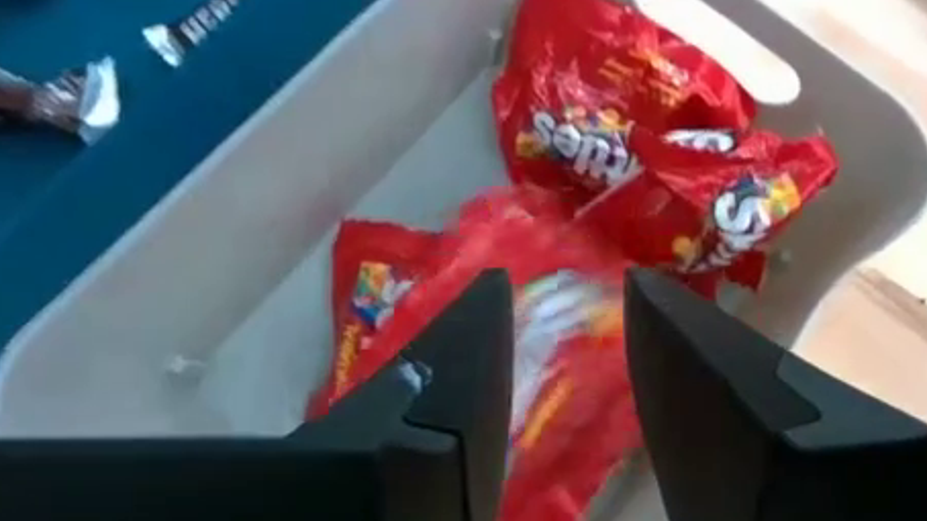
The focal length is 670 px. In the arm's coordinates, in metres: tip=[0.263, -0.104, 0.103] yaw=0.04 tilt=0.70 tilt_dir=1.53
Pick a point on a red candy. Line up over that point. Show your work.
Red candy: pixel (546, 346)
Where the gripper would land: (539, 352)
Gap right in the image ≈ 0.002 m
Gap up in the image ≈ 0.002 m
Image right, in the arm's axes = (cos(yaw), sin(yaw)) = (cos(0.04), sin(0.04)) = (0.999, 0.040)
Image up, in the arm's axes = (-sin(yaw), cos(yaw)) = (-0.040, 0.999)
Move = gap right × image right + gap up × image up = 0.002 × (0.999, 0.040) + 0.002 × (-0.040, 0.999) = (0.002, 0.002) m
Goal = tip + move = (0.263, -0.104) + (0.002, 0.002) = (0.265, -0.102) m
Distance to move = √(0.002² + 0.002²) = 0.003 m
Lined up to begin with (within 0.02 m)? 0.003 < 0.02, so yes
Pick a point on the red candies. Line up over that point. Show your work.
Red candies: pixel (658, 164)
Where the gripper would land: (539, 352)
Gap right in the image ≈ 0.028 m
Gap up in the image ≈ 0.044 m
Image right, in the arm's axes = (cos(yaw), sin(yaw)) = (cos(0.04), sin(0.04)) = (0.999, 0.040)
Image up, in the arm's axes = (-sin(yaw), cos(yaw)) = (-0.040, 0.999)
Move = gap right × image right + gap up × image up = 0.028 × (0.999, 0.040) + 0.044 × (-0.040, 0.999) = (0.026, 0.045) m
Goal = tip + move = (0.263, -0.104) + (0.026, 0.045) = (0.289, -0.059) m
Distance to move = √(0.026² + 0.045²) = 0.052 m
Lined up to begin with (within 0.02 m)? 0.052 ≥ 0.02, so no
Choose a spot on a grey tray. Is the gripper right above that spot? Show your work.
Grey tray: pixel (852, 133)
Where the gripper would land: (539, 352)
Gap right in the image ≈ 0.083 m
Gap up in the image ≈ 0.056 m
Image right, in the arm's axes = (cos(yaw), sin(yaw)) = (cos(0.04), sin(0.04)) = (0.999, 0.040)
Image up, in the arm's axes = (-sin(yaw), cos(yaw)) = (-0.040, 0.999)
Move = gap right × image right + gap up × image up = 0.083 × (0.999, 0.040) + 0.056 × (-0.040, 0.999) = (0.081, 0.059) m
Goal = tip + move = (0.263, -0.104) + (0.081, 0.059) = (0.344, -0.045) m
Distance to move = √(0.081² + 0.059²) = 0.100 m
Lined up (within 0.02 m)? 0.100 ≥ 0.02, so no
